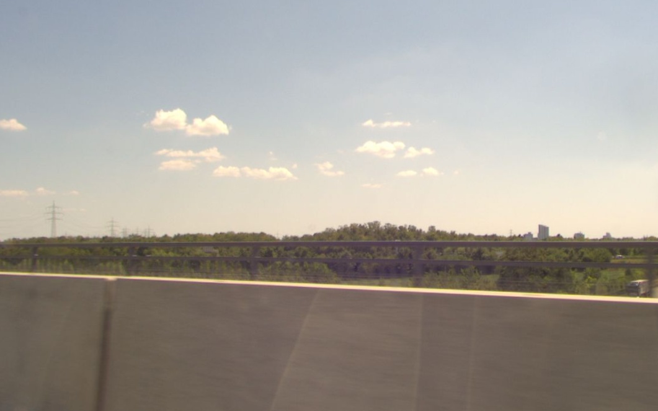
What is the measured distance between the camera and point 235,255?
728 centimetres

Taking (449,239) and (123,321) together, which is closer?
(123,321)

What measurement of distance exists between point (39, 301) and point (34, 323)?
14 cm

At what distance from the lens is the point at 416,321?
7312cm

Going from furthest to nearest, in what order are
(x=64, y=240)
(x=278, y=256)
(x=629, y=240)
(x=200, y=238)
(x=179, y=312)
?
(x=64, y=240) > (x=200, y=238) > (x=278, y=256) > (x=629, y=240) > (x=179, y=312)

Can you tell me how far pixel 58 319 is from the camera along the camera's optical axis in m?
4.06

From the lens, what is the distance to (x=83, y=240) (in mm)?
8794

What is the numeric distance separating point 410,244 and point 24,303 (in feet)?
10.8

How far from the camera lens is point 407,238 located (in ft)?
19.7

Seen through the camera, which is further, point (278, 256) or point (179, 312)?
point (278, 256)

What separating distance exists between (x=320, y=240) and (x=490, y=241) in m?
1.89

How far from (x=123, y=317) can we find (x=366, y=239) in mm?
2975

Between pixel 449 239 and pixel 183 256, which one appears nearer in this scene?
pixel 449 239

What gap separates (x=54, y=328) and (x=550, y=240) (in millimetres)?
3880

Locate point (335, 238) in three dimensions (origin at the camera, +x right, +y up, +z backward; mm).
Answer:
(83, -354, -6618)

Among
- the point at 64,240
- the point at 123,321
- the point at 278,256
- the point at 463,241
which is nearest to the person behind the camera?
the point at 123,321

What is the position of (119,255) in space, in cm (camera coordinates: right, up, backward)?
(-280, -66, -839)

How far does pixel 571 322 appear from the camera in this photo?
16.4ft

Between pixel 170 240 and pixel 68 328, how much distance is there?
3.87 m

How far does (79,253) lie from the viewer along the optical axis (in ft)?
29.2

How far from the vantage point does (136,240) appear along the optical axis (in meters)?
8.21

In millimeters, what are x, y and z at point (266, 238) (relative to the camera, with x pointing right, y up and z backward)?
(-698, -369, -7014)

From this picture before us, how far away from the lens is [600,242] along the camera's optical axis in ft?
16.0
